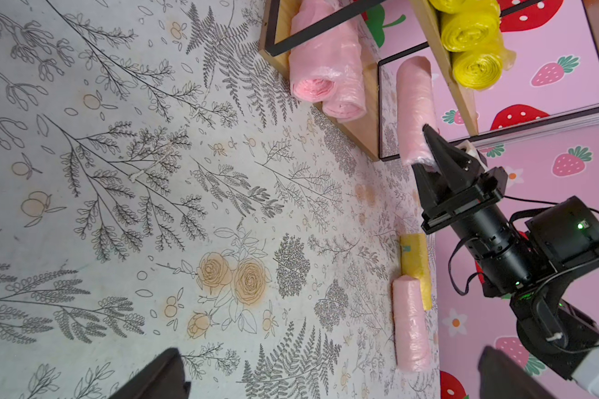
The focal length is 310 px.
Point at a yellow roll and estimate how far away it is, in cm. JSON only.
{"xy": [468, 28], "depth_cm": 29.7}
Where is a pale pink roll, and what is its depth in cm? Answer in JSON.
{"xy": [410, 328], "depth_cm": 50.0}
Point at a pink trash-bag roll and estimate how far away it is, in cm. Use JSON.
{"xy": [322, 60], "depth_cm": 33.6}
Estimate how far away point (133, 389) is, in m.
0.075
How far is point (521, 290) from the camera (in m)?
0.332
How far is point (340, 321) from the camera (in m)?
0.385
